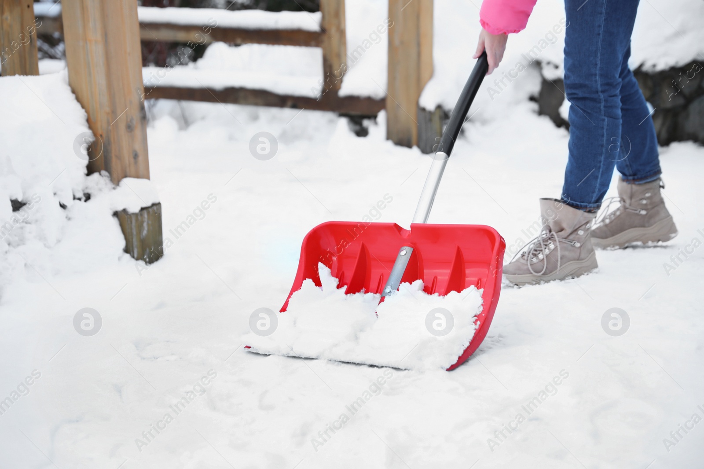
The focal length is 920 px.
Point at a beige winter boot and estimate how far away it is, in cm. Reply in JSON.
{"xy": [555, 247], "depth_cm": 208.2}
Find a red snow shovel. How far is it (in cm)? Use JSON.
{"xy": [416, 244], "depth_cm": 186.0}
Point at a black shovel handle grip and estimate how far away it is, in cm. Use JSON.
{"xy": [463, 105], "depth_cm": 197.4}
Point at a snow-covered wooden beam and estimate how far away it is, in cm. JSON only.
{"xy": [217, 25], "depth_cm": 381.8}
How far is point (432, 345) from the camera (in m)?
1.682
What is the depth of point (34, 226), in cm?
201.0
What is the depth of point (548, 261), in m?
2.084
